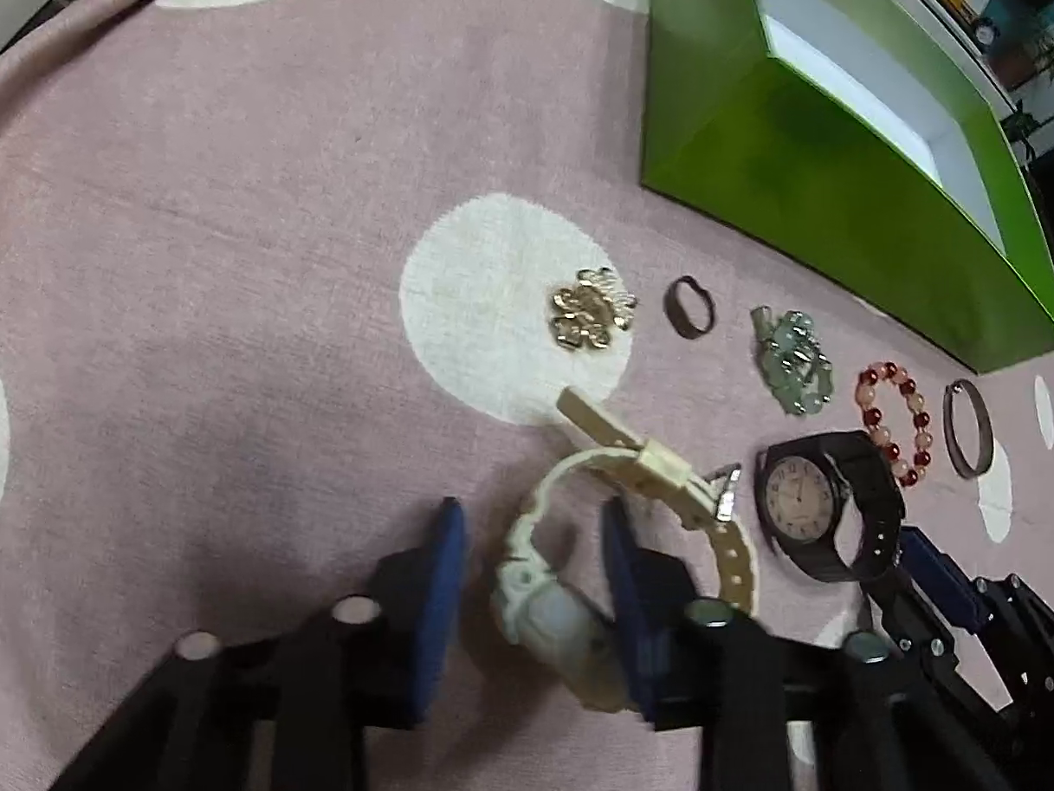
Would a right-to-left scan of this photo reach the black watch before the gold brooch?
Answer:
yes
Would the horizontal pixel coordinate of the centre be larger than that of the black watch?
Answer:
no
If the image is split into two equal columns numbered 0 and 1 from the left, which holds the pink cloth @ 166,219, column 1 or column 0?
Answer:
column 0
